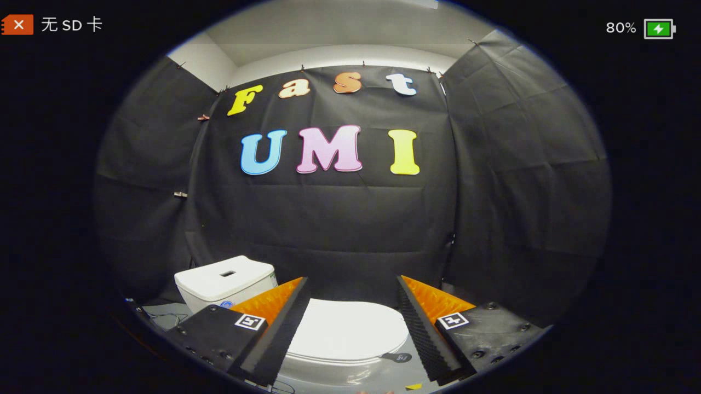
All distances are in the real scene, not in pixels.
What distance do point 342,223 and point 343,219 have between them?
0.085 ft

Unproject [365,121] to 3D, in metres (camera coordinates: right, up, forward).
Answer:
(0.058, 0.563, 0.961)

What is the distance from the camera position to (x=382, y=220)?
0.914 meters

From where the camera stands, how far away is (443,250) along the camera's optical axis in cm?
93.0

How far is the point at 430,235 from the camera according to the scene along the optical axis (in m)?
0.915

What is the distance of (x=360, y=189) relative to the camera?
3.041 ft

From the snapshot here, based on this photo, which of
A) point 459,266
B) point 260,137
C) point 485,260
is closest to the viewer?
point 485,260

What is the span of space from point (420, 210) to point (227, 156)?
128.1 cm

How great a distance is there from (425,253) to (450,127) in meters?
0.928

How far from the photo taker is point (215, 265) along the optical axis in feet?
1.495

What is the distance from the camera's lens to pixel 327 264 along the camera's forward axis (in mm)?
896

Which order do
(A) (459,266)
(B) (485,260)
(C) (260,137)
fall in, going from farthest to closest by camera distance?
(C) (260,137)
(A) (459,266)
(B) (485,260)

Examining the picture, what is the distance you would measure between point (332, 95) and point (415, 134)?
0.629 meters

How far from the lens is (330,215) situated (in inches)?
36.07

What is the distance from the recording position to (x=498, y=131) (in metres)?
0.611

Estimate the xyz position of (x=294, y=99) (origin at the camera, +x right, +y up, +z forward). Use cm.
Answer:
(-41.5, 83.0, 98.3)

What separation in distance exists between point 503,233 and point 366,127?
980mm

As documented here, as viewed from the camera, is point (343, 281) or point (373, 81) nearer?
point (343, 281)

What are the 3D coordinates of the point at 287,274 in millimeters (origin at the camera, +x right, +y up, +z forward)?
(-383, -454, 891)

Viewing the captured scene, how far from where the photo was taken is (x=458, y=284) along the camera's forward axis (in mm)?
821

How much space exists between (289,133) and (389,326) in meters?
1.182

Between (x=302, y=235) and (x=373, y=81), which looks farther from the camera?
(x=373, y=81)
